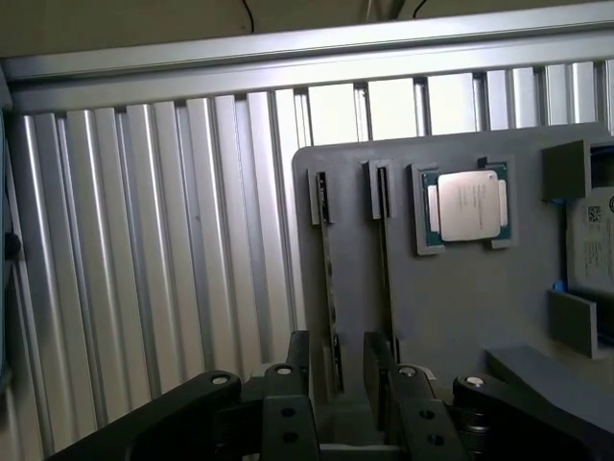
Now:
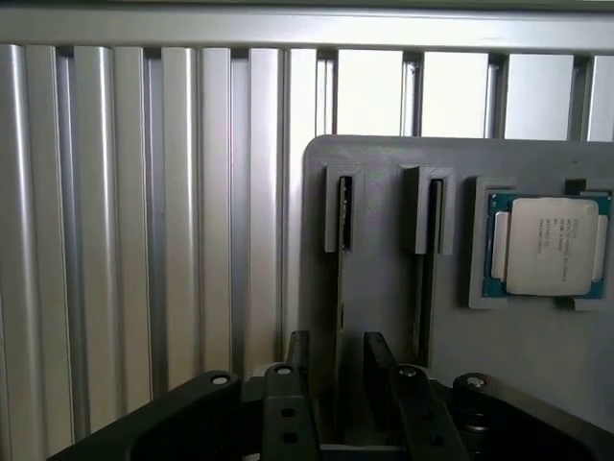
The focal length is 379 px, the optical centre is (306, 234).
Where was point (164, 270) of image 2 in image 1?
[202, 255]
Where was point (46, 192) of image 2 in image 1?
[115, 209]
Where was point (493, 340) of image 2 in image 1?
[442, 278]
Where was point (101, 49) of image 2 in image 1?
[145, 106]
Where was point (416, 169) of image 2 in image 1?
[367, 162]
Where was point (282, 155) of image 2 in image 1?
[277, 164]
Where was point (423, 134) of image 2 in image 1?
[373, 139]
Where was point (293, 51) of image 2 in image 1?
[277, 92]
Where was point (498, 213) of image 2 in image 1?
[429, 187]
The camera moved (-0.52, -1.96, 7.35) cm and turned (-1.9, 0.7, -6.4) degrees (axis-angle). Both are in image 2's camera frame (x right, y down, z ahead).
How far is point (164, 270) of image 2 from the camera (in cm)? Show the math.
Match in image 1: (202, 255)
Lens distortion: small
Corrected for the turn = (202, 255) rotated by (1.9, -0.7, 6.4) degrees = (196, 230)
Shift in y = 230 - 270 = -40 px
Pixels from centre = 230 - 234 = -4 px
Depth = (focal length * move down - pixels from centre * move ahead) / shift = (379 * (-1.96) - (-4) * 7.35) / (-40) = (-742.84 - (-29.4)) / (-40) = -713.44 / (-40) = 17.8 cm
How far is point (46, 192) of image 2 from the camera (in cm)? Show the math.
Match in image 1: (115, 209)
Lens distortion: small
Corrected for the turn = (115, 209) rotated by (1.9, -0.7, 6.4) degrees = (113, 175)
Shift in x = 113 - 46 = 67 px
Pixels from centre = 113 - 306 = -193 px
Depth = (focal length * move right - pixels from centre * move ahead) / shift = (379 * (-0.52) - (-193) * 7.35) / 67 = (-197.08 - (-1418.55)) / 67 = 1221.47 / 67 = 18.2 cm
